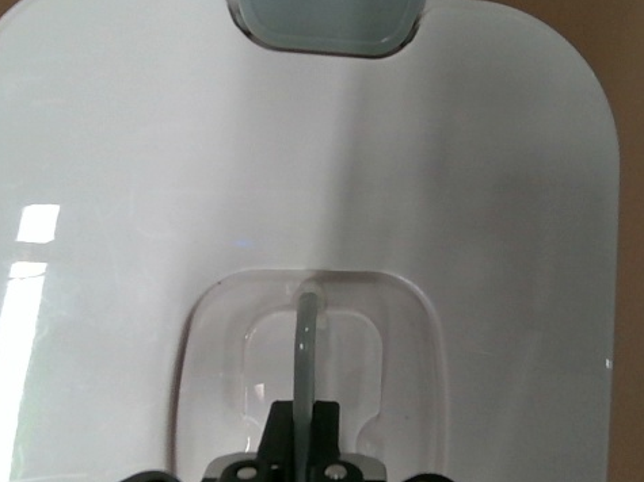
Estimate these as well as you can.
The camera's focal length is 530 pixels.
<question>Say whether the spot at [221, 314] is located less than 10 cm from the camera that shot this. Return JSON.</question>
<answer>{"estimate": false}</answer>
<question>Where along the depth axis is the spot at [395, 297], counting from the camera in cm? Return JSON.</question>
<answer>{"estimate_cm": 20.8}</answer>
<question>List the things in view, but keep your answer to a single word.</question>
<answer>Container</answer>
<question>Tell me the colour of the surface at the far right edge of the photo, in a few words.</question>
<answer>Brown or tan</answer>
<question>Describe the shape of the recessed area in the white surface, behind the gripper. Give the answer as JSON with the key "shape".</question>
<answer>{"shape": "rounded rectangle"}</answer>
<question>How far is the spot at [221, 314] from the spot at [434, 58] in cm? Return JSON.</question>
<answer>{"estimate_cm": 12.8}</answer>
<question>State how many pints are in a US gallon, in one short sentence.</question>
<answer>There are eight pints in a US gallon.</answer>
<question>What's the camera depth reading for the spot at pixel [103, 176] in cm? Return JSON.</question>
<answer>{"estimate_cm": 18.9}</answer>
